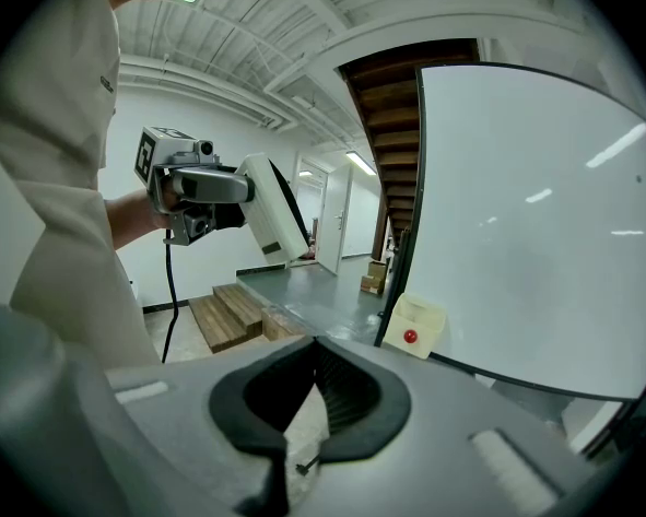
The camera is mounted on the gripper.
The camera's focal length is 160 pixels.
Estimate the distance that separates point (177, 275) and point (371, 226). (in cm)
441.1 cm

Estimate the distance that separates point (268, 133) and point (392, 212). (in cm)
235.7 cm

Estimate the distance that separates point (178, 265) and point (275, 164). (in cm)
194.0 cm

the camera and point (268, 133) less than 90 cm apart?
nope

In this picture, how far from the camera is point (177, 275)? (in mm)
1545 mm

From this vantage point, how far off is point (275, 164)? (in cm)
225.6 cm

